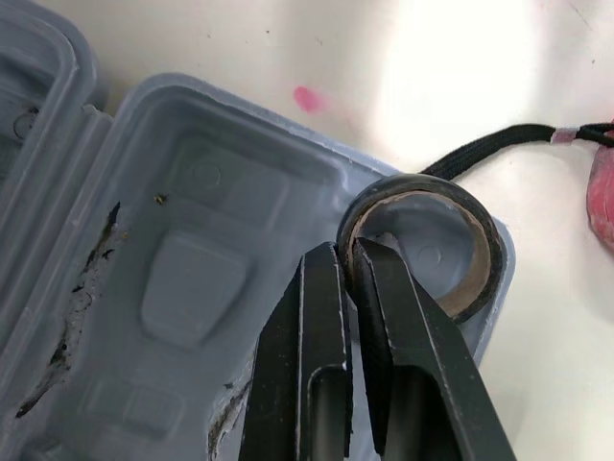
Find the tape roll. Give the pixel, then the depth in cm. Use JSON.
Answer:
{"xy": [477, 251], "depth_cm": 10.2}

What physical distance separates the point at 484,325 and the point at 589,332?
5.9 cm

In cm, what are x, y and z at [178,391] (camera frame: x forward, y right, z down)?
(10.9, -3.7, 4.6)

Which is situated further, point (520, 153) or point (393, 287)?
point (520, 153)

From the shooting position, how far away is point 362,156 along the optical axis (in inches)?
3.90

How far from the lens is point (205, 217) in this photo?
0.363ft

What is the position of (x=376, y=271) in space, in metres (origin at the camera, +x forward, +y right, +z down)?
(0.077, 0.014, 0.008)

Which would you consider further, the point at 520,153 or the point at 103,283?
the point at 520,153

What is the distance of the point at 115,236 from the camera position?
105 mm

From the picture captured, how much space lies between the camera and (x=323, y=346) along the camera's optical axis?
0.061 metres

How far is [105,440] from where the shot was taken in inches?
4.19

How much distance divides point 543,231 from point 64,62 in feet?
0.502

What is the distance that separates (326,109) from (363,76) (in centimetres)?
1.7

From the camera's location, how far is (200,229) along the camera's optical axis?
110mm

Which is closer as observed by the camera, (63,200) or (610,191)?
(63,200)

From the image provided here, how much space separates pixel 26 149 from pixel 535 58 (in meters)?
0.158

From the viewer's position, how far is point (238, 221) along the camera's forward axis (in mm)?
111

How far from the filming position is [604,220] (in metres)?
0.125
